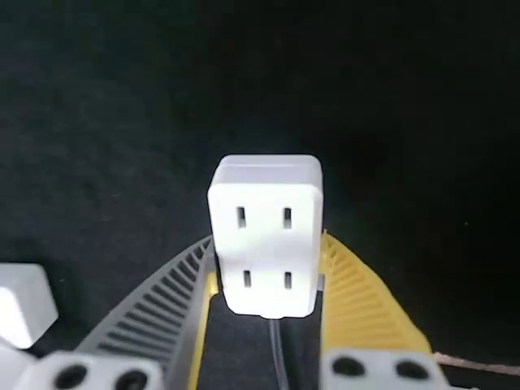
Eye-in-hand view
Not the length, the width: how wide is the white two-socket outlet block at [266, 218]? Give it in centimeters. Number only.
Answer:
3.2
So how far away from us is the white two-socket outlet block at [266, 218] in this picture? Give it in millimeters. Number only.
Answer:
107
